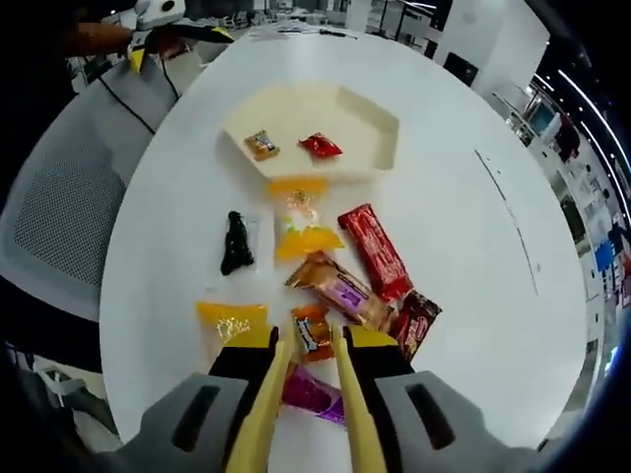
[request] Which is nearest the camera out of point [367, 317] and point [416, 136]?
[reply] Checking point [367, 317] against point [416, 136], the one with less depth is point [367, 317].
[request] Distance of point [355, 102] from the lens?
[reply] Looking through the camera, point [355, 102] is about 10.0 inches away.
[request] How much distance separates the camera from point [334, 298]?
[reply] Along the camera's viewing axis, point [334, 298] is 5.4 inches out.
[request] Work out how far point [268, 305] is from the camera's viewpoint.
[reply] Judging by eye, point [268, 305] is 5.8 inches from the camera.
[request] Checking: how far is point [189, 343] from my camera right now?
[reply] In this image, the depth of point [189, 343] is roughly 5.0 inches.
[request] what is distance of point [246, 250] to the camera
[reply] The distance between the lens and point [246, 250] is 6.3 inches.
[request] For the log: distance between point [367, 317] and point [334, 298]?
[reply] Point [334, 298] lies at a distance from point [367, 317] of about 1.1 inches.
